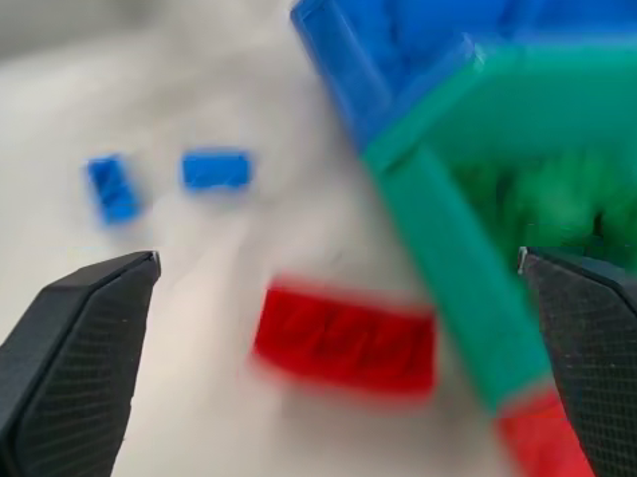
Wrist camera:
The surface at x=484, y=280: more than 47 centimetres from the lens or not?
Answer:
no
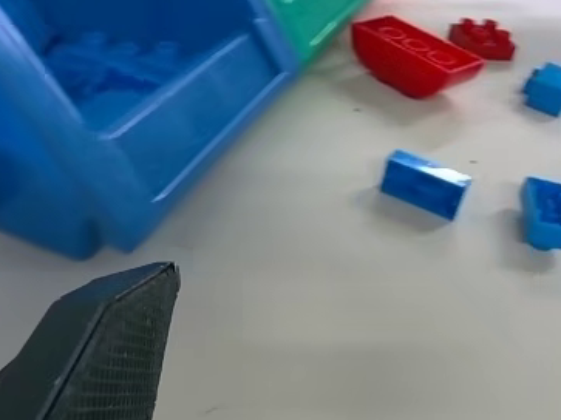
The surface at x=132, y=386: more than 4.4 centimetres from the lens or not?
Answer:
yes
